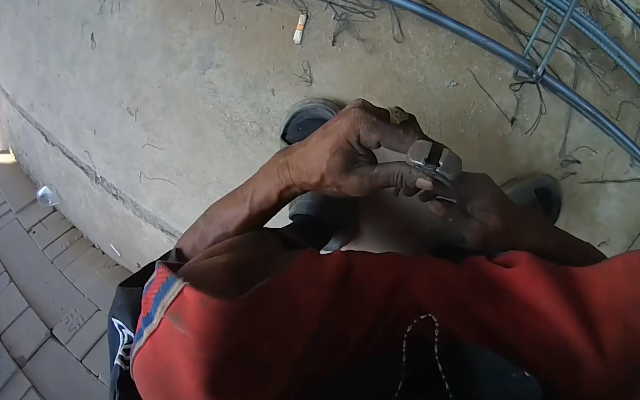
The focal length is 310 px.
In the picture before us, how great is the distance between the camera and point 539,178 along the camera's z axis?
37.2cm

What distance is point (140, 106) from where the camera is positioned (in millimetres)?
547

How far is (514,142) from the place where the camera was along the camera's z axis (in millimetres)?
372

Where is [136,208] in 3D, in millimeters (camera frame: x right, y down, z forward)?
(-509, 35, 746)

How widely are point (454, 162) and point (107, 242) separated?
1124mm

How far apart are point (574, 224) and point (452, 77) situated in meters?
0.337

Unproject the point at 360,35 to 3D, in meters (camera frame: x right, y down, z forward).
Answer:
(0.053, -0.215, 0.363)

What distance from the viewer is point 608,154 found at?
31.9 cm

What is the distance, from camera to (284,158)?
0.253 metres

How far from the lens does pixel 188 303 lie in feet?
0.359

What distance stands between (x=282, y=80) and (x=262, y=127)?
0.289 feet

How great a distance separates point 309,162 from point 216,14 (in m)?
0.333

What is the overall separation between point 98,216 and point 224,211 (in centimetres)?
86.0

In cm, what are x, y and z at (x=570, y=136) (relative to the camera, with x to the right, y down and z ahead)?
(36.9, -8.3, 33.5)

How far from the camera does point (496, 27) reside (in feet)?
0.979

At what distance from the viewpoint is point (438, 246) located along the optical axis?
44.5 centimetres

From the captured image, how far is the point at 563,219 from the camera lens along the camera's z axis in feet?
1.314

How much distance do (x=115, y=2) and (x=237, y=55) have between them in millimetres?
334
